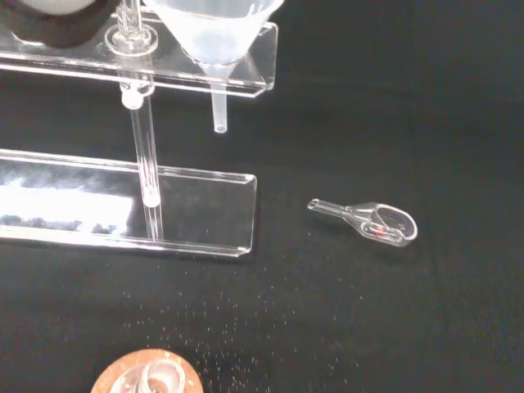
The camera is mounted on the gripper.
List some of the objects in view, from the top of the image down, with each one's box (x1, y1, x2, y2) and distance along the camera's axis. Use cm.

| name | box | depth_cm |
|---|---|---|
| clear acrylic rack | [0, 0, 278, 258] | 48.3 |
| clear plastic scoop | [308, 199, 418, 246] | 48.5 |
| round wooden cork | [91, 349, 204, 393] | 34.9 |

